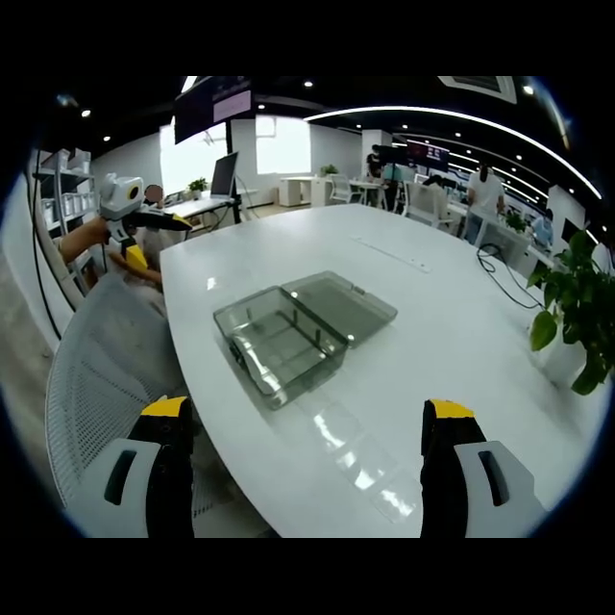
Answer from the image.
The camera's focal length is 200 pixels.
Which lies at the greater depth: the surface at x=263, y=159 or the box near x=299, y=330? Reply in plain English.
The surface at x=263, y=159 is the farther one.
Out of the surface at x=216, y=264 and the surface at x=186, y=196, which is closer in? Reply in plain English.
It looks like the surface at x=216, y=264 is nearer.
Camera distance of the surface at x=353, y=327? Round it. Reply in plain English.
Estimated at 11 in.
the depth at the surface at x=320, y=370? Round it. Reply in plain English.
Close to 9 in.
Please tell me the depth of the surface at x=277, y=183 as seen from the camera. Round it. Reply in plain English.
The surface at x=277, y=183 sits about 174 in away.
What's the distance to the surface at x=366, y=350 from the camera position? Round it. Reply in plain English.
11 in.
